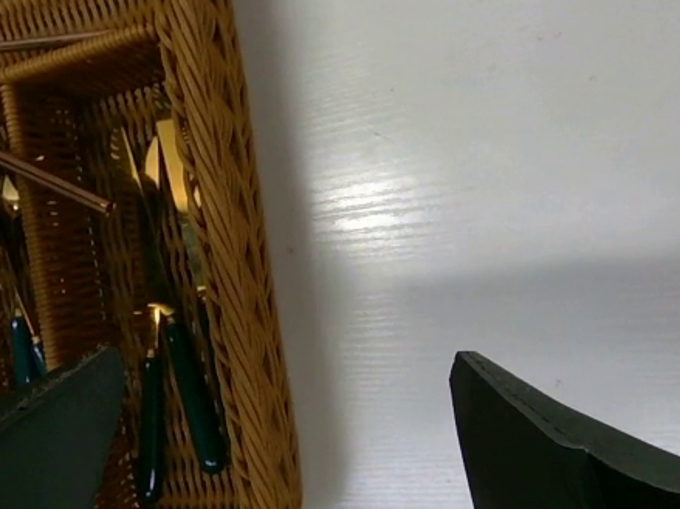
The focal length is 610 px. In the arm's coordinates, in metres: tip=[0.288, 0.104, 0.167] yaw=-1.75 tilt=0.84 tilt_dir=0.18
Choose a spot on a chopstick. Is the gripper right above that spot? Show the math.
Chopstick: at (13, 164)
Where the gripper would land: (412, 295)
Offset right in the image: about -0.179 m
Offset up in the image: about 0.061 m
Image right, in the arm's axes = (cos(yaw), sin(yaw)) = (cos(-1.75), sin(-1.75)) = (-0.178, -0.984)
Image up, in the arm's axes = (-sin(yaw), cos(yaw)) = (0.984, -0.178)
Move = offset right * image right + offset up * image up = -0.179 * (-0.178, -0.984) + 0.061 * (0.984, -0.178) = (0.092, 0.165) m
Target = tip + move = (0.288, 0.104) + (0.092, 0.165) = (0.380, 0.269) m
Distance to move = sqrt(0.092^2 + 0.165^2) = 0.189 m
Lined up (within 0.02 m)? 0.189 >= 0.02, so no
